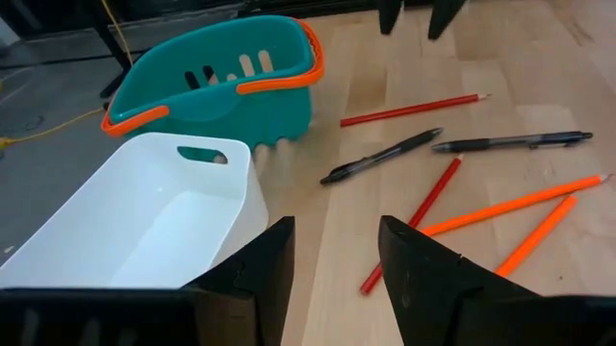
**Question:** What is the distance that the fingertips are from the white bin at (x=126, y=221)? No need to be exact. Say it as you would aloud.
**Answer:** twenty-six centimetres

